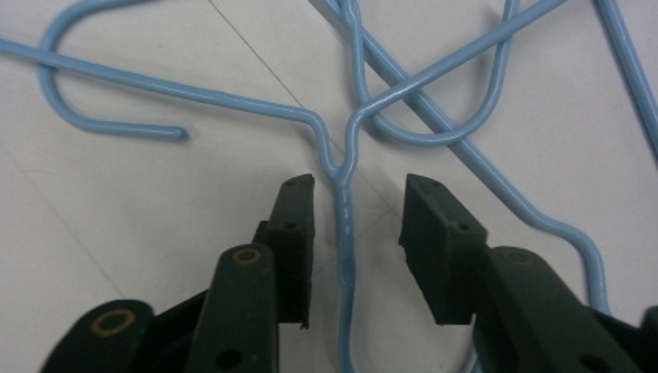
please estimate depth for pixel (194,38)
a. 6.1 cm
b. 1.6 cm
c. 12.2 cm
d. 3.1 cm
c. 12.2 cm
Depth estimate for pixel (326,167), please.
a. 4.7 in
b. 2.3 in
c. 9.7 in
a. 4.7 in
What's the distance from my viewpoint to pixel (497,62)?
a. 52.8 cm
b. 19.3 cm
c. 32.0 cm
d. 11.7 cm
d. 11.7 cm
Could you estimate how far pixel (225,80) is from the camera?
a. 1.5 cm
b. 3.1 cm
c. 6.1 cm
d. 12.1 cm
d. 12.1 cm
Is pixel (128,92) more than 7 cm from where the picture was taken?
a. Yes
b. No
a. Yes
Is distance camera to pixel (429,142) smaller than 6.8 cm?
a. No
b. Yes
a. No
